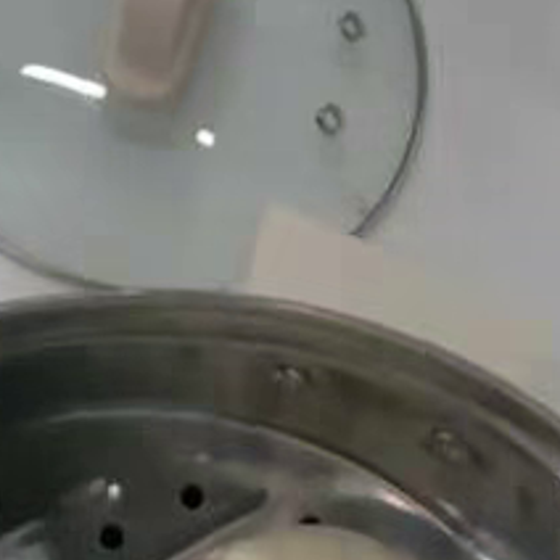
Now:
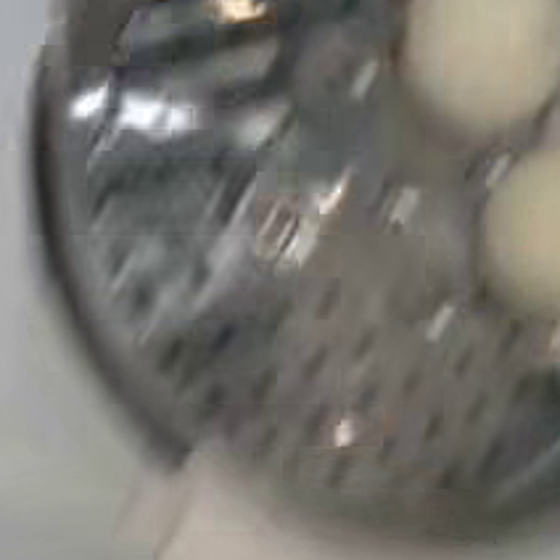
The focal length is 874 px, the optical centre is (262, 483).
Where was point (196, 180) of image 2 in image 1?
out of view
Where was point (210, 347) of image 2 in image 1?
out of view
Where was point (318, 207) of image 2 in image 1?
out of view
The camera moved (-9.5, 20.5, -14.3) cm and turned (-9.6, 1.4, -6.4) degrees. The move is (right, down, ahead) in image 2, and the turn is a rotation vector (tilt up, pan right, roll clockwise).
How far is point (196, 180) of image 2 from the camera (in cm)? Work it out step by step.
Match in image 1: out of view, so can't triangulate
Estimated depth ≈ 34.7 cm
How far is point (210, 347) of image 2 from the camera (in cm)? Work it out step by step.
Match in image 1: out of view, so can't triangulate
Estimated depth ≈ 35.1 cm
